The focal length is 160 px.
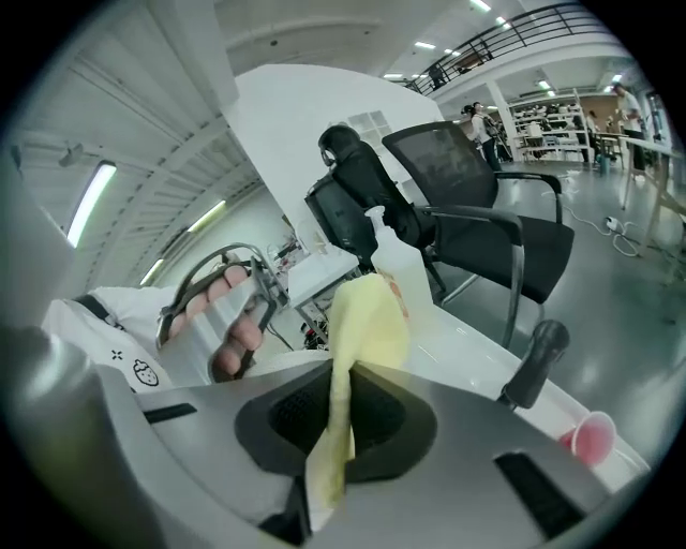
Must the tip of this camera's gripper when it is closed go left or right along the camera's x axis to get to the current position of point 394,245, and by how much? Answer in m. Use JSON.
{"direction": "right", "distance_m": 0.101}

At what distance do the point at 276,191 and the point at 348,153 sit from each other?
4.222 feet

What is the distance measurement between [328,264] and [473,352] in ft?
2.93

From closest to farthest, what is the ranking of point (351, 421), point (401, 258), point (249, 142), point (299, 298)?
point (351, 421) → point (401, 258) → point (299, 298) → point (249, 142)

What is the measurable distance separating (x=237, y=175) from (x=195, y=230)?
1586 millimetres

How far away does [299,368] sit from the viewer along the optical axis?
8.8 cm

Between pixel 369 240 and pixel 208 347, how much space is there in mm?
1249

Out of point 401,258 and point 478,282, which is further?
point 478,282

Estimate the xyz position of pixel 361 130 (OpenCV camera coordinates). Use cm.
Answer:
(28.4, -228.7, 194.1)

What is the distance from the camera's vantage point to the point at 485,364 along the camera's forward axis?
0.747 feet

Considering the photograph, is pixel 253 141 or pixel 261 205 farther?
pixel 261 205

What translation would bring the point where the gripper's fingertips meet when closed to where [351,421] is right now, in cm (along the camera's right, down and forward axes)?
(1.3, 4.9, -1.2)

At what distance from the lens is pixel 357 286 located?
114 millimetres

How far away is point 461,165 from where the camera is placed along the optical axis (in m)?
0.53

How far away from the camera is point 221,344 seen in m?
0.07

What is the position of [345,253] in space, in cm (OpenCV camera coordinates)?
(1.6, -16.9, 103.4)

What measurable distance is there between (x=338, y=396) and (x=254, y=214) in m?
4.08

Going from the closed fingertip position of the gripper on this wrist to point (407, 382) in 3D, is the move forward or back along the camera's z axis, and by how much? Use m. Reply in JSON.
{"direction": "back", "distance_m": 0.037}

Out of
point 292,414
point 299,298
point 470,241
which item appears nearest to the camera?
point 292,414

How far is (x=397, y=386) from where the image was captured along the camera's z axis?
0.07 meters

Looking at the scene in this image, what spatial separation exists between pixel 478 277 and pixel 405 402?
4.107ft

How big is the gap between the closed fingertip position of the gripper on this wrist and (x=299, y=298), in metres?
0.81

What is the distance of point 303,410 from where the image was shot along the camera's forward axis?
70 mm

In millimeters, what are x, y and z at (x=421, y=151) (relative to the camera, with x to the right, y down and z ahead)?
(328, -535, 531)

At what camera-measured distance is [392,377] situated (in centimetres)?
7.6

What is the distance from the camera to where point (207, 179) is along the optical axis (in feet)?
7.25
